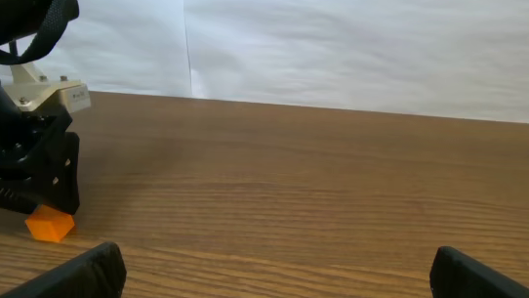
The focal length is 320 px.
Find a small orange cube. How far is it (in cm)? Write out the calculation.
Position in the image: (50, 224)
Edge pixels: (35, 211), (63, 236)
Apparent size = √((63 − 35)² + (236 − 211)²) = 38 px
Actual size ≈ 3.6 cm
Distance from the camera = focal length × actual size / apparent size = 320 × 3.6 / 38 = 30.3 cm
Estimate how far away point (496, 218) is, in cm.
37.7
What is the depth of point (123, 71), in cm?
63.3
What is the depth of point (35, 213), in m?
0.314
